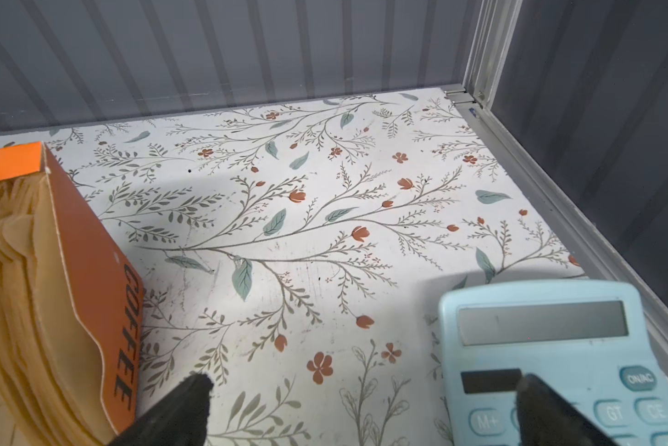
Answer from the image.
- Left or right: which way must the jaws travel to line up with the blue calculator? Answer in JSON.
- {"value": "right"}
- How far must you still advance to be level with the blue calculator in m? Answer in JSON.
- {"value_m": 0.065}
